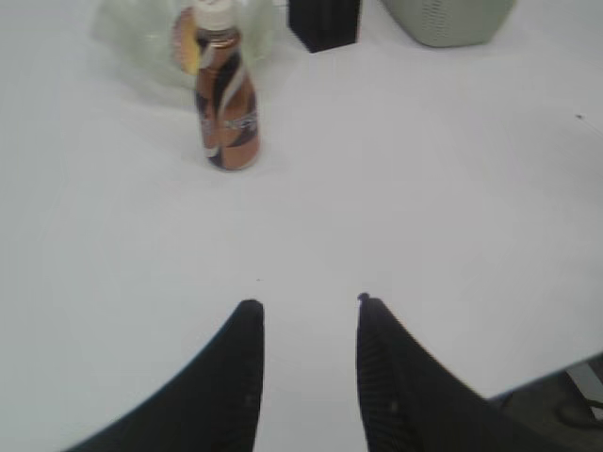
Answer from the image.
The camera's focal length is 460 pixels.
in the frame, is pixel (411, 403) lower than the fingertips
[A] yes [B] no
[A] yes

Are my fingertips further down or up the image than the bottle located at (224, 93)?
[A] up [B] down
[B] down

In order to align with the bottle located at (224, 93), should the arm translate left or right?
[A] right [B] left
[B] left

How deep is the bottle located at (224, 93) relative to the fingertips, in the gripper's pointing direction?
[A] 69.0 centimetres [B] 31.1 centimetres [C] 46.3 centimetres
[B] 31.1 centimetres

